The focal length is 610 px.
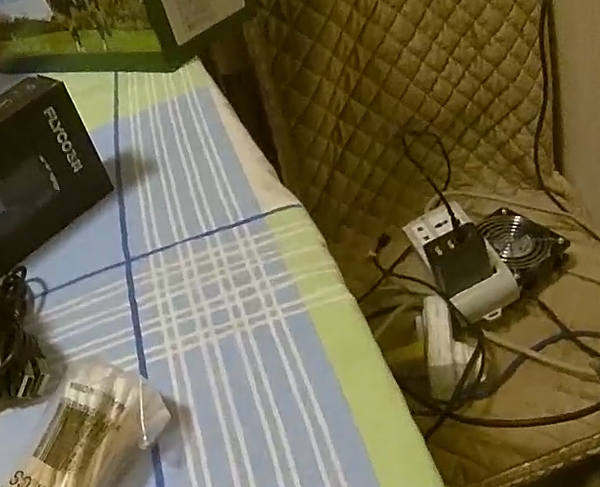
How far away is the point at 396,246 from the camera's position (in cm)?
74.6

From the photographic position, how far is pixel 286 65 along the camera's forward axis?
668 millimetres

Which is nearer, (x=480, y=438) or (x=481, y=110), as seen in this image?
(x=480, y=438)

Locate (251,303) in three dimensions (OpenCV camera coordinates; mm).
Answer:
(-21, 26, 265)

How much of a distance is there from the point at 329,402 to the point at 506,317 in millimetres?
474

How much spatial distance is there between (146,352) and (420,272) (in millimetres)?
472

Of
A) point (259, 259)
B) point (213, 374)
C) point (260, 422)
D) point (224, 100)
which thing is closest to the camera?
point (260, 422)

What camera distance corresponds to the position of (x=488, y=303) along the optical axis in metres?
0.613

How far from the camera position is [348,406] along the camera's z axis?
21.5 cm

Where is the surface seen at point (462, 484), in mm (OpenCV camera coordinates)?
(153, 206, 505)

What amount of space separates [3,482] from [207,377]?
0.312 feet

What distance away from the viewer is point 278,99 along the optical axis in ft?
2.249

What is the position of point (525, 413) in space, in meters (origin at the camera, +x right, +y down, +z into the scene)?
(0.224, 0.151, 0.549)

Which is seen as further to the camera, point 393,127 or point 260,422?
point 393,127

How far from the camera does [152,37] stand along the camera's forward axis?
0.467 meters

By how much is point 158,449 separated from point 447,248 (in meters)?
0.446

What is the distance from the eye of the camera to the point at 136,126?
1.387ft

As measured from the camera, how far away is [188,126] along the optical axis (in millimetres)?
406

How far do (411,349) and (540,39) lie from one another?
1.471 ft

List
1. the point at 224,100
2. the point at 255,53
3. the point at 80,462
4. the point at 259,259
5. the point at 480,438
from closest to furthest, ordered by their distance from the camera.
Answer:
the point at 80,462
the point at 259,259
the point at 224,100
the point at 480,438
the point at 255,53

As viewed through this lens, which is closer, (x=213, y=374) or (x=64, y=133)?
(x=213, y=374)

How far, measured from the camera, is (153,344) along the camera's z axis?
256mm

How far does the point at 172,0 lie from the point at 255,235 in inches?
10.48
